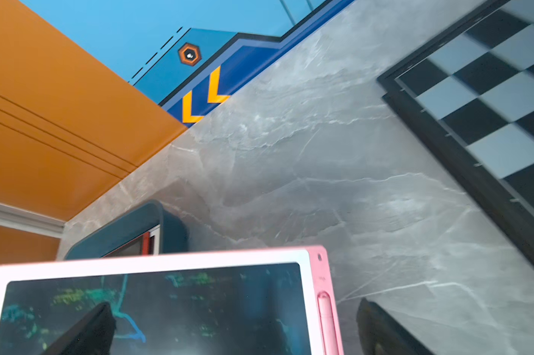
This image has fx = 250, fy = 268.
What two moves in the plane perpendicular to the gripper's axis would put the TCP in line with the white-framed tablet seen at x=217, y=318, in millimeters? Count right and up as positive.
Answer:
-15, -89
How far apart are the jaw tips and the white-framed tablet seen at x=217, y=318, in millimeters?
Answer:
109
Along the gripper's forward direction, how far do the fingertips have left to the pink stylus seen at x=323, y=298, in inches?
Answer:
2.8
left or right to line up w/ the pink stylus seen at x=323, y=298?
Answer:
right
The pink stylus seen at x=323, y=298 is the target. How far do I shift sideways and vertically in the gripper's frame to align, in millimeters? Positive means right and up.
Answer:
65, -79
